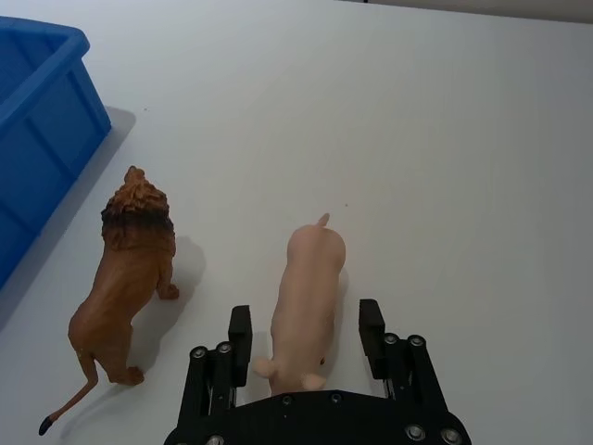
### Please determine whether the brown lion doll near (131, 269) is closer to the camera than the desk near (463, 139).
Yes

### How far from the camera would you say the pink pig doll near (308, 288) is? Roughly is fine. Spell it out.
One hundred seventy millimetres

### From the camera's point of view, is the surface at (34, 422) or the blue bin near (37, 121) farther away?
The blue bin near (37, 121)

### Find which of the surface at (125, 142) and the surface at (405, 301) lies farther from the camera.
The surface at (125, 142)

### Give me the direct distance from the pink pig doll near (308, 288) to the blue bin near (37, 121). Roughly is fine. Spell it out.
One hundred eighty-four millimetres

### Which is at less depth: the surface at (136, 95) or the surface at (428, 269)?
The surface at (428, 269)

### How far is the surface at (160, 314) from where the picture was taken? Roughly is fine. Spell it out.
Two hundred three millimetres

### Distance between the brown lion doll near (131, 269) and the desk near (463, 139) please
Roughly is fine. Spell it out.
Two hundred fifty-nine millimetres

